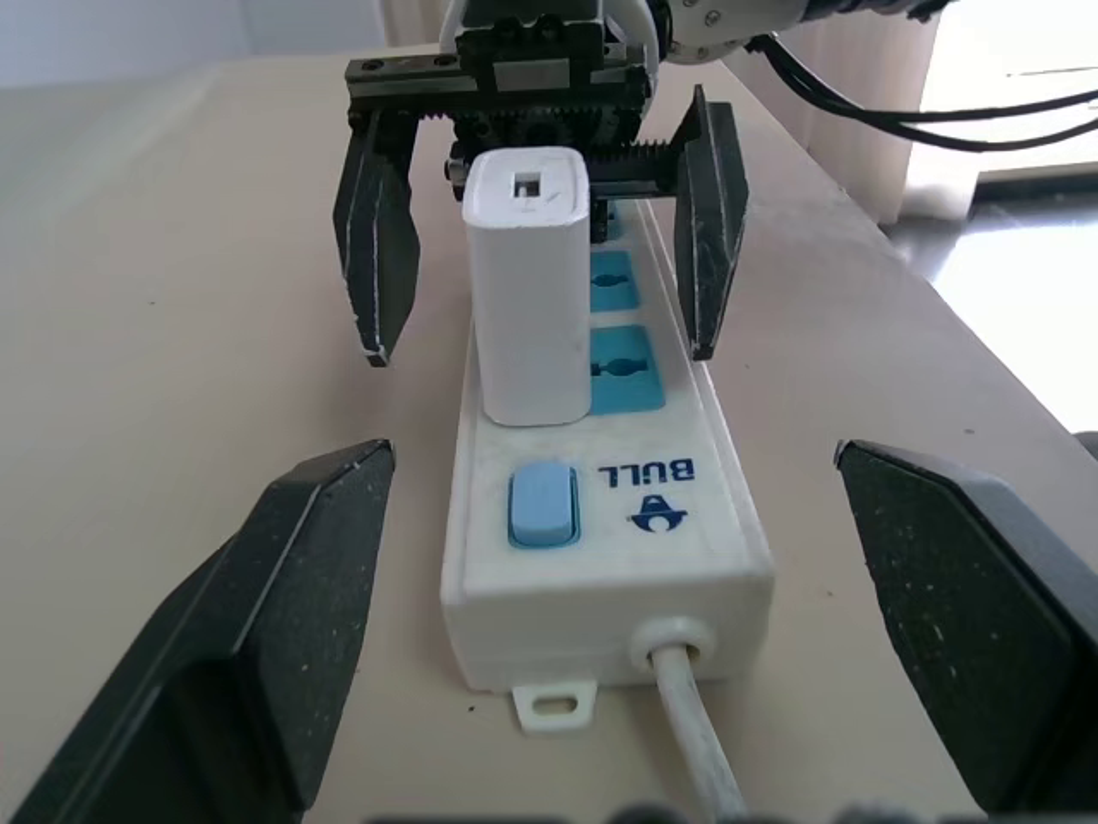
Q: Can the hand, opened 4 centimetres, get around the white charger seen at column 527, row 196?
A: yes
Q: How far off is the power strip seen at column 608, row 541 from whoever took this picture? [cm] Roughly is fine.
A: about 12 centimetres
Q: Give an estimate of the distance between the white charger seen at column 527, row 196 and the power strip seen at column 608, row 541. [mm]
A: about 66 millimetres
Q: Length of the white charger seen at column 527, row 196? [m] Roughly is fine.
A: about 0.06 metres
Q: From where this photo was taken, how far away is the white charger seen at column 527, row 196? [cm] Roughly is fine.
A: about 13 centimetres
